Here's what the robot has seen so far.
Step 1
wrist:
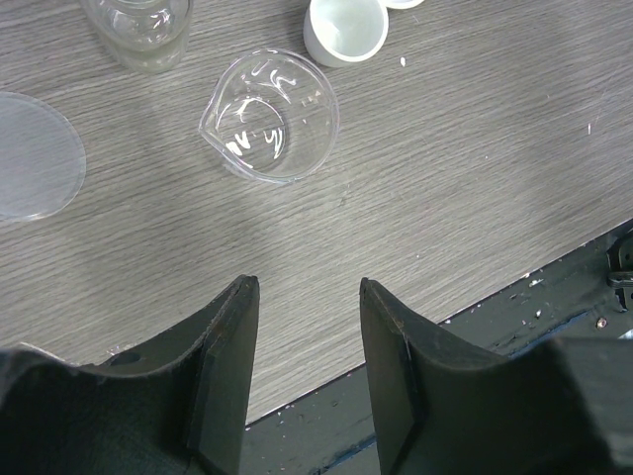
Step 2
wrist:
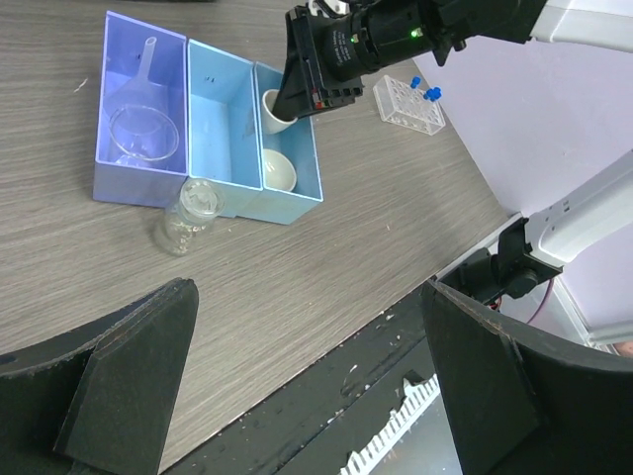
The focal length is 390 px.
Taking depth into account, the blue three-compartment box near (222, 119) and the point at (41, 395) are 45.7cm apart.
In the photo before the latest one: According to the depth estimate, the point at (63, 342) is 21.4cm from the camera.
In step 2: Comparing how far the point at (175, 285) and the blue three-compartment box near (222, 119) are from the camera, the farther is the blue three-compartment box near (222, 119).
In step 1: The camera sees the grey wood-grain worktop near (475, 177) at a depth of 29.2cm.
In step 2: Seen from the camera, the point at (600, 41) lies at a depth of 29.7cm.
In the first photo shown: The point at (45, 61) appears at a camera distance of 19.4cm.
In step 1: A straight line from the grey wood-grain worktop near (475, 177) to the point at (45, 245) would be 28.2cm long.
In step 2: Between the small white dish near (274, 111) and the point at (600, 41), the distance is 30.9cm.
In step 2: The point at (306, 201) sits 42.0cm from the camera.
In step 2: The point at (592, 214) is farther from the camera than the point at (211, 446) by 9.4cm.
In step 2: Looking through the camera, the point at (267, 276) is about 43.5cm away.
